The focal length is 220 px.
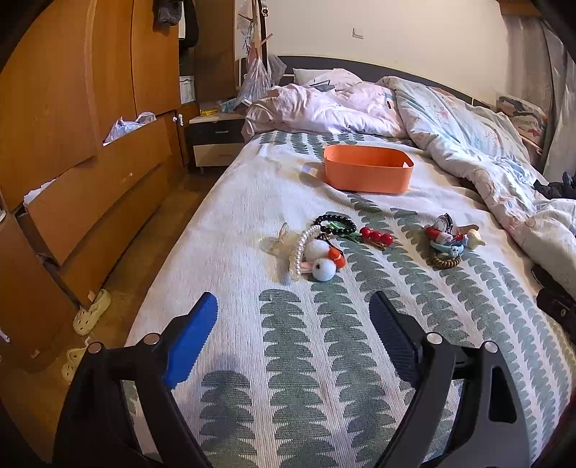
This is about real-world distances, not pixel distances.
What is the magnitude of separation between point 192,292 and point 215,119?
1.377 metres

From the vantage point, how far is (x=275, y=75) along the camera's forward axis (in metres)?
1.153

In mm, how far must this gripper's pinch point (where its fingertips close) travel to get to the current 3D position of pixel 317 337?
108

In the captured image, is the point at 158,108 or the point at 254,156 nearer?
the point at 254,156

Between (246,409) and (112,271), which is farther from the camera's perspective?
(112,271)

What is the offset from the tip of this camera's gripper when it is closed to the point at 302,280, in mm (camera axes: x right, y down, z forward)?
(16, 21, 137)

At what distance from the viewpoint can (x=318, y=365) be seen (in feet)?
0.602

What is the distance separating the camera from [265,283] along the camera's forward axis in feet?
0.843

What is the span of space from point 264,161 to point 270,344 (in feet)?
1.572

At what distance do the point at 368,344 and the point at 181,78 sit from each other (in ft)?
5.993

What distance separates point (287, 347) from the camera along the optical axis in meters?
0.198

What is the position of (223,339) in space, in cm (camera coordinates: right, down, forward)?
(-6.6, 10.5, 19.8)

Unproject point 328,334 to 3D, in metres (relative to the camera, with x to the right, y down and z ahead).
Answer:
(0.040, 0.103, 0.210)

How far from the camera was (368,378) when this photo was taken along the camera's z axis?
17.1 cm

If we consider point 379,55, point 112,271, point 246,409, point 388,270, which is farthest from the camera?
point 379,55

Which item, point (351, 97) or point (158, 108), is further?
point (158, 108)

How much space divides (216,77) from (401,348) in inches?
73.61

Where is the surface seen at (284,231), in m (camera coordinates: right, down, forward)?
(-0.006, -0.004, 0.304)

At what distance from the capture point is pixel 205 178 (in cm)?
150.9

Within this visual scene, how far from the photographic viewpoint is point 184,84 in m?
1.250

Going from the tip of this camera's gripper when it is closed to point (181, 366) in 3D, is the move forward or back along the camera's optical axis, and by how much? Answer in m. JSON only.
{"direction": "back", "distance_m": 0.066}

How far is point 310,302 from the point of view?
24.1 centimetres

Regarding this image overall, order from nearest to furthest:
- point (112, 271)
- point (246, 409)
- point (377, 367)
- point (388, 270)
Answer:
point (246, 409) → point (377, 367) → point (388, 270) → point (112, 271)

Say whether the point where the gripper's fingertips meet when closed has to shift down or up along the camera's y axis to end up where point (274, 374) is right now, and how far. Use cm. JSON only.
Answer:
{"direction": "down", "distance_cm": 9.2}

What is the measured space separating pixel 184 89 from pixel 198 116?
267 mm

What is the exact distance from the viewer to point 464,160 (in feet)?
1.645

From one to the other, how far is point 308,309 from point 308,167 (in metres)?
0.384
